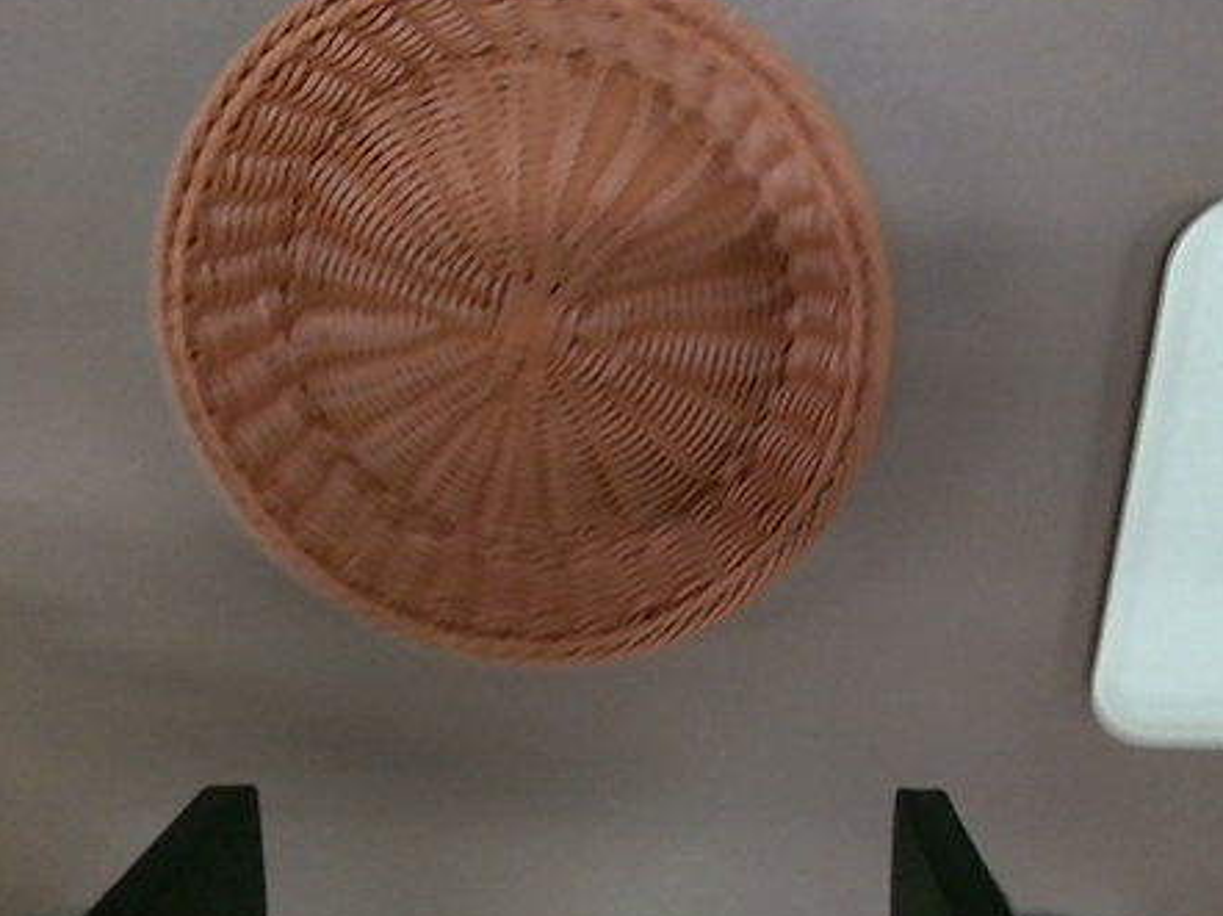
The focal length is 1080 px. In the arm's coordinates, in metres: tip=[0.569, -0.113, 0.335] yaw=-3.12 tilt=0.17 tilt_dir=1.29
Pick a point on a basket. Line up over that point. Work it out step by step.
Basket: at (521, 294)
Where the gripper would land: (669, 343)
Offset right in the picture ≈ -0.064 m
Offset up in the picture ≈ 0.021 m
Picture right, in the arm's axes = (cos(yaw), sin(yaw)) = (cos(-3.12), sin(-3.12)) = (-1.000, -0.022)
Picture up, in the arm's axes = (-sin(yaw), cos(yaw)) = (0.022, -1.000)
Move = offset right * picture right + offset up * picture up = -0.064 * (-1.000, -0.022) + 0.021 * (0.022, -1.000) = (0.064, -0.020) m
New position = tip + move = (0.569, -0.113) + (0.064, -0.020) = (0.633, -0.133) m
Length of the move = sqrt(0.064^2 + (-0.020)^2) = 0.067 m
Lined up before the move (within 0.02 m)? 0.067 >= 0.02, so no
